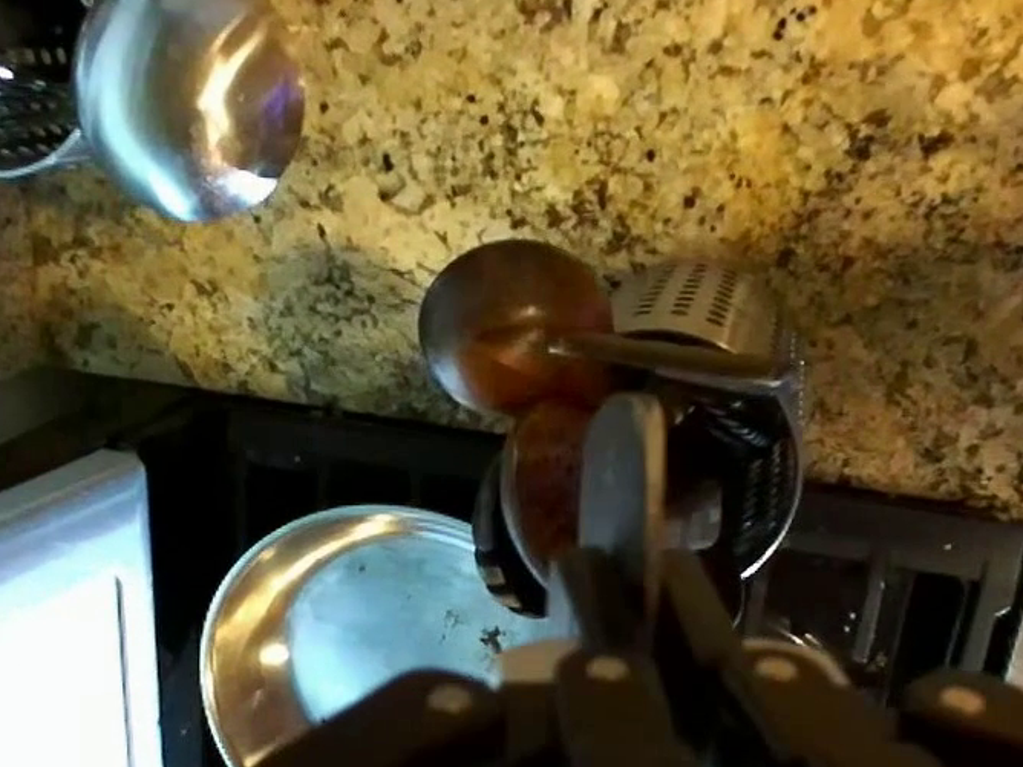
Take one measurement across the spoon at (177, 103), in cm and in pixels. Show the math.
Physical span: about 8.4 cm
Endpoints: (77, 103), (302, 103)
Apparent span = 302 - 77 = 225 px
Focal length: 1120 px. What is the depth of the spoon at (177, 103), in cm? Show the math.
Distance = focal length * physical span / apparent span = 1120 * 8.4 / 225 = 41.8 cm
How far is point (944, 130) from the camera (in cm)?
54.7
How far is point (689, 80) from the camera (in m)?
0.572
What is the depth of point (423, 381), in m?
0.675
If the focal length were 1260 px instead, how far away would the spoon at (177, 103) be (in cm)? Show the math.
Distance = focal length * physical span / apparent span = 1260 * 8.4 / 225 = 47.0 cm
